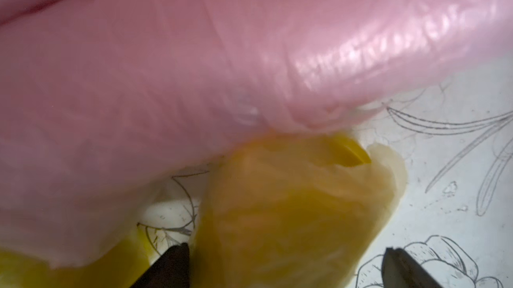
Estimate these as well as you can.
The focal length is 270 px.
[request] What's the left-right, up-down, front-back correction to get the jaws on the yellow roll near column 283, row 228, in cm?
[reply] left 0.1 cm, up 3.4 cm, back 1.5 cm
